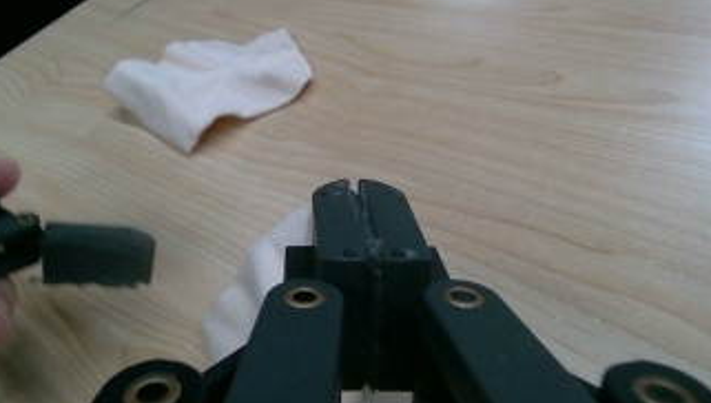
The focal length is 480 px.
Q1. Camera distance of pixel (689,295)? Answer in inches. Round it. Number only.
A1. 7

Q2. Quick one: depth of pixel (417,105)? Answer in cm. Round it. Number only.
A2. 26

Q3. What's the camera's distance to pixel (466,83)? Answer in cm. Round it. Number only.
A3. 26

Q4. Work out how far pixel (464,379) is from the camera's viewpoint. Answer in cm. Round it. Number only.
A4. 6

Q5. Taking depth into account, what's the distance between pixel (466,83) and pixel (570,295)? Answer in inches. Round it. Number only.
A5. 5

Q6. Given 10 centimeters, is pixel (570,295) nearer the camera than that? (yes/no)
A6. No.

